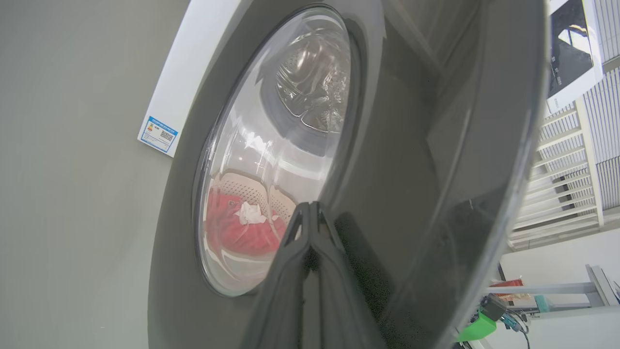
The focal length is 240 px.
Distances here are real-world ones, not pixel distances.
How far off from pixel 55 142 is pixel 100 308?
39.5 centimetres

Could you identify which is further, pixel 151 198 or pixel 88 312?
pixel 151 198

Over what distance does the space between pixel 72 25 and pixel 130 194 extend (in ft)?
1.817

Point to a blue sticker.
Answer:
(158,136)

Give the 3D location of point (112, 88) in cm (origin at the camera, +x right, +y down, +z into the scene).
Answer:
(-57.6, -23.5, 67.4)

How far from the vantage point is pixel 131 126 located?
664 mm

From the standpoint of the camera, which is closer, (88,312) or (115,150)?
(88,312)

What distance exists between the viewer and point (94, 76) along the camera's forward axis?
0.653 meters

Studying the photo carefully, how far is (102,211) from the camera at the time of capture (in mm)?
535

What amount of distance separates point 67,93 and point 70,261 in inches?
16.97

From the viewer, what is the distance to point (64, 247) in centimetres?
46.3

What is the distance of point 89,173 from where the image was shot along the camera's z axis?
550 millimetres

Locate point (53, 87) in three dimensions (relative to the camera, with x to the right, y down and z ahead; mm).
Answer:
(-651, -208, 568)

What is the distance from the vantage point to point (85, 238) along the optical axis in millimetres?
493

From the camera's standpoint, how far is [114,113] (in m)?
0.648

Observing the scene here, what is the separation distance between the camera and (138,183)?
0.612m

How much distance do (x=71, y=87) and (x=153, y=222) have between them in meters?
0.423
